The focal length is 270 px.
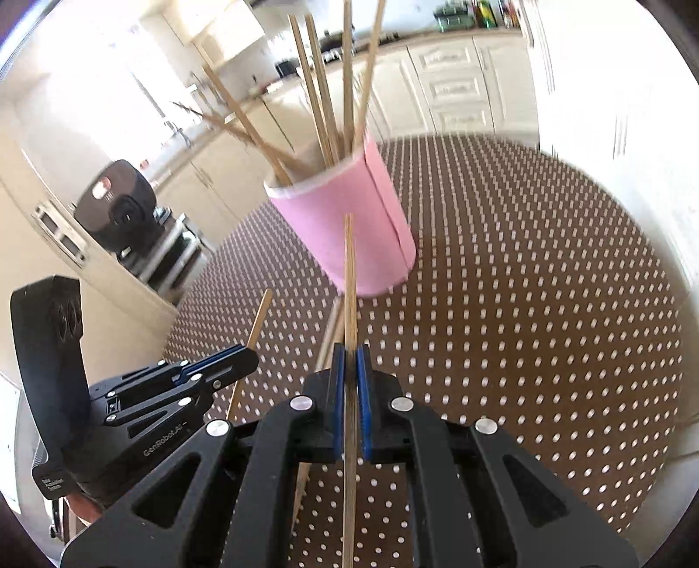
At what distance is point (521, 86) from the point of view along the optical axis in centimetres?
94.1

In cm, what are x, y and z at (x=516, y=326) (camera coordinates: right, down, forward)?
(10.9, 2.6, 15.3)

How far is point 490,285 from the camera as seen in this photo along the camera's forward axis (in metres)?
0.18

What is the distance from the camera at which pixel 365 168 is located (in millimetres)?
153

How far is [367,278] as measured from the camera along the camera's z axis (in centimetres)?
20.3

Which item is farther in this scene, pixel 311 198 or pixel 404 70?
pixel 404 70

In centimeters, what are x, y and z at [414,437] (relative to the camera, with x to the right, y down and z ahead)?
(1.7, 4.1, 6.5)

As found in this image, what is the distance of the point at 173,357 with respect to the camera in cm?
28.9

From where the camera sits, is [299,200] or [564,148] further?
[564,148]

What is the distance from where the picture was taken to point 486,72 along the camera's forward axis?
97.2 centimetres

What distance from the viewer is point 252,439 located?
6.8 cm

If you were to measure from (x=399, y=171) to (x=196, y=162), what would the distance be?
1.50m

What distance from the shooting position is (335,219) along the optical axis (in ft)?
0.54

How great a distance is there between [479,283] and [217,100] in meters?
2.58

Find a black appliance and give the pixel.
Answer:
(118, 205)

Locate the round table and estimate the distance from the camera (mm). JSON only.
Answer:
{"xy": [524, 306], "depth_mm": 156}

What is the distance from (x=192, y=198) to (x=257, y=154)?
0.61 metres

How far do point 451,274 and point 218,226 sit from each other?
5.283 feet

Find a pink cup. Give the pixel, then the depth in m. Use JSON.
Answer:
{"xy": [320, 224], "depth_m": 0.169}

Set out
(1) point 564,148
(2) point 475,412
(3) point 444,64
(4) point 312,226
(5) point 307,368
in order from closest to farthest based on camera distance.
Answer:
(2) point 475,412 < (4) point 312,226 < (5) point 307,368 < (1) point 564,148 < (3) point 444,64
